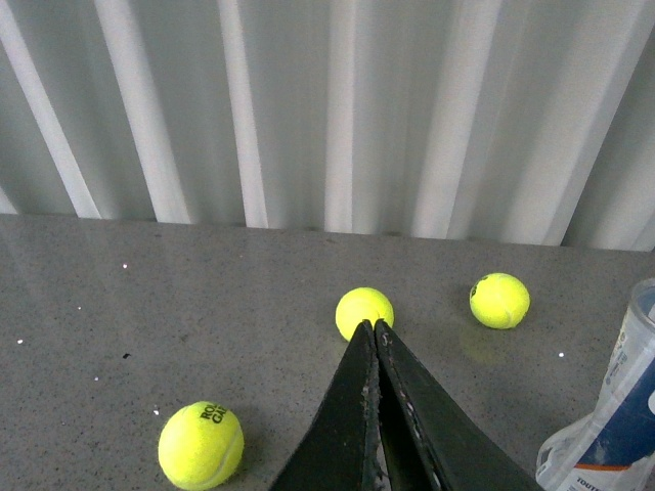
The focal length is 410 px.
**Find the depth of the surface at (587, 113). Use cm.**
The surface at (587, 113) sits about 53.8 cm away.

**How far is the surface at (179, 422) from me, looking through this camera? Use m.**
Around 0.326 m.

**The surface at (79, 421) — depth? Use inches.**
The depth is 15.2 in.

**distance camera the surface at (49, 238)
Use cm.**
Roughly 64.0 cm from the viewpoint.

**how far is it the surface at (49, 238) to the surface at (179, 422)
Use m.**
About 0.476 m apart.

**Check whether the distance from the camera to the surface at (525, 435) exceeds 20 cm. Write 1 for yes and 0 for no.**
1

